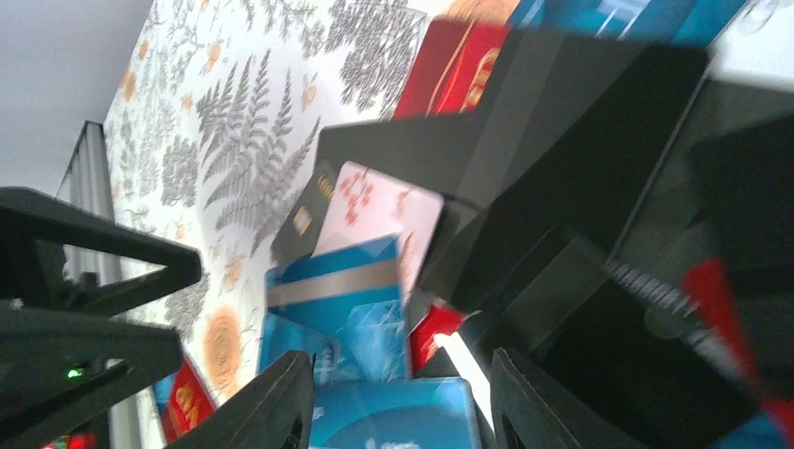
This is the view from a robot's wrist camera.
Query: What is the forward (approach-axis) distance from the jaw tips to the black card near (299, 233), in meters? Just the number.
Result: 0.089
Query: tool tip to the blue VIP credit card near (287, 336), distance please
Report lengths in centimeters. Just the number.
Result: 9.4
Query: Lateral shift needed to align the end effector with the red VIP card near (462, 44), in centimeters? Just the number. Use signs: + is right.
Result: 1.7
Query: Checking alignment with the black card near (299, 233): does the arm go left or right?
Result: left
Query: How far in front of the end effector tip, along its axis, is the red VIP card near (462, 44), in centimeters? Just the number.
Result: 7.8
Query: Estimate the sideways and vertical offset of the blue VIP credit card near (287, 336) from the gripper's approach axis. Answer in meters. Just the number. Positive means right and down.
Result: [-0.052, 0.045]
